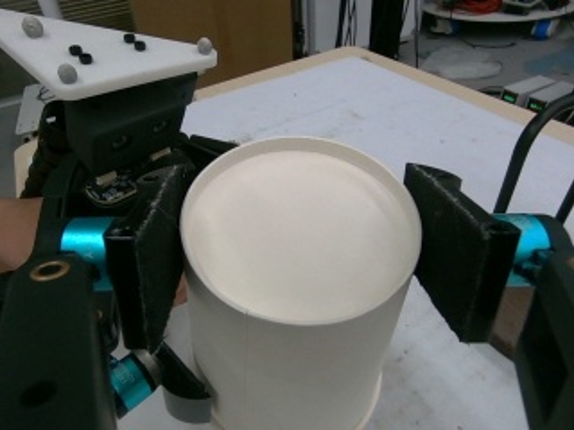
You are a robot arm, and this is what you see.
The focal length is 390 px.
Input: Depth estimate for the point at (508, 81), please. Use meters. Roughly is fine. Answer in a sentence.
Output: The point at (508, 81) sits about 2.04 m away.
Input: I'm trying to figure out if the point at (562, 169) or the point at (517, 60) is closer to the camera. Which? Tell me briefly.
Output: The point at (562, 169), I think.
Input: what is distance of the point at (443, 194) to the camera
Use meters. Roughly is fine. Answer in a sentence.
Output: I'd estimate 0.09 m.
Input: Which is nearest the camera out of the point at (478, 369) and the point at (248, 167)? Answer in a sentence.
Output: The point at (248, 167) is closer.
